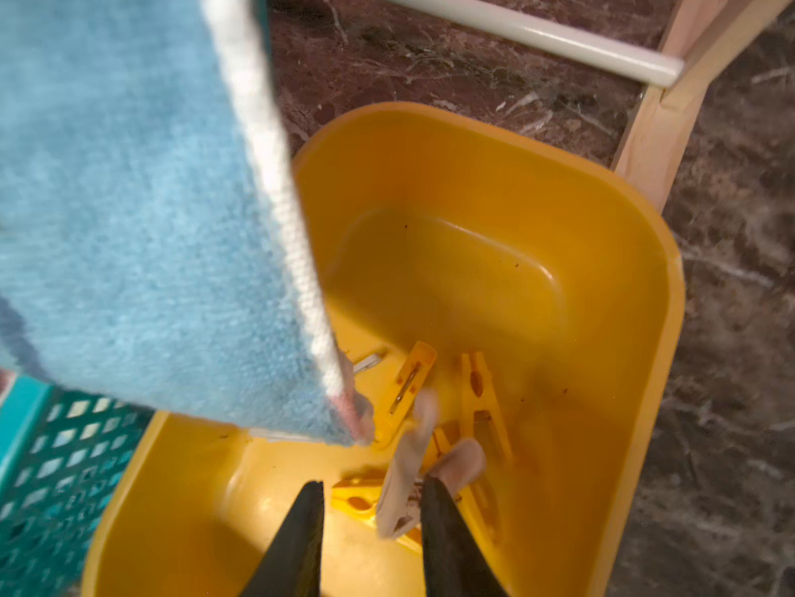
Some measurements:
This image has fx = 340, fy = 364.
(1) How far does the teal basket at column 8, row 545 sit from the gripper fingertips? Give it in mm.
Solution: approx 117 mm
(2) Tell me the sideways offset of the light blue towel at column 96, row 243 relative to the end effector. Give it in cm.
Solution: I'd say 4.3 cm to the left.
